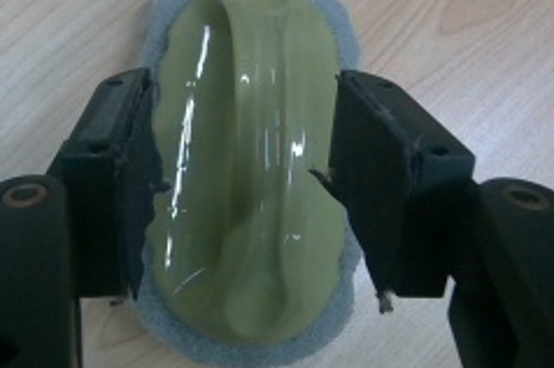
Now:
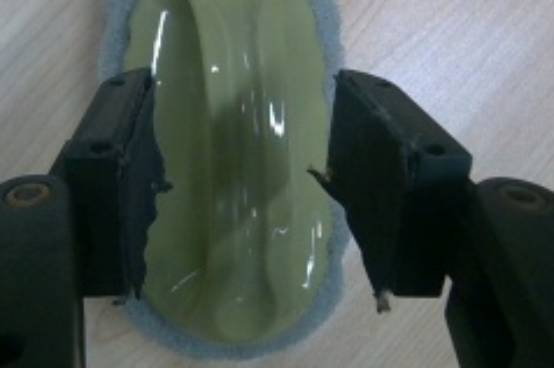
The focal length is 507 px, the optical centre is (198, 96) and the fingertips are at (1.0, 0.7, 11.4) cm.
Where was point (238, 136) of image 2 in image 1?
[260, 145]
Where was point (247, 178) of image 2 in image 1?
[264, 184]
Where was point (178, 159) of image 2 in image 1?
[202, 165]
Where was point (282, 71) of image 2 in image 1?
[304, 88]
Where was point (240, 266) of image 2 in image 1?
[251, 268]
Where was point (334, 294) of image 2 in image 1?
[343, 312]
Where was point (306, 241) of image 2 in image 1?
[318, 248]
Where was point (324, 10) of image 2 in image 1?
[345, 40]
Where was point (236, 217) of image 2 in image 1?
[250, 221]
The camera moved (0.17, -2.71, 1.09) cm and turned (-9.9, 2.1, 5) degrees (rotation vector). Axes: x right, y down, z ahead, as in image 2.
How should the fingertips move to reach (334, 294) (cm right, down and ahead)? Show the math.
Same point in image 1: (343, 312)
Lens distortion: small
Without the rotation = (343, 312) rotated by (9.9, -2.1, -5) degrees = (329, 202)
Parallax in y = 202 − 294 = -92 px
Pixels from centre = 202 − 96 = 106 px
Depth = (focal length × move down − pixels from centre × move ahead) ÷ parallax = (507 × (-2.71) − 106 × 1.09) ÷ (-92) = (-1373.97 − 115.54) ÷ (-92) = -1489.51 ÷ (-92) = 16.2 cm
Right of the camera = (x − centre x) × depth ÷ focal length = (334 − 198) × 16.2 ÷ 507 = 4.3 cm
Down from the camera = (y − centre y) × depth ÷ focal length = (294 − 96) × 16.2 ÷ 507 = 6.3 cm
Offset = (right, down, depth) − fingertips = (4.3, 6.3, 16.2) − (1.0, 0.7, 11.4) = (3.3, 5.6, 4.8) cm
Between the fingers? no
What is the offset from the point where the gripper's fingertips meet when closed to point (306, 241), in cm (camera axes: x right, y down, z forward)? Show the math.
Same point in image 1: (318, 248)
Lens distortion: small
Without the rotation = (318, 248) rotated by (9.9, -2.1, -5) degrees = (303, 146)
Parallax in y = 146 − 241 = -95 px
Pixels from centre = 146 − 96 = 50 px
Depth = (focal length × move down − pixels from centre × move ahead) ÷ parallax = (507 × (-2.71) − 50 × 1.09) ÷ (-95) = (-1373.97 − 54.5) ÷ (-95) = -1428.47 ÷ (-95) = 15.0 cm
Right of the camera = (x − centre x) × depth ÷ focal length = (306 − 198) × 15.0 ÷ 507 = 3.2 cm
Down from the camera = (y − centre y) × depth ÷ focal length = (241 − 96) × 15.0 ÷ 507 = 4.3 cm
Offset = (right, down, depth) − fingertips = (3.2, 4.3, 15.0) − (1.0, 0.7, 11.4) = (2.2, 3.6, 3.6) cm
Between the fingers? no
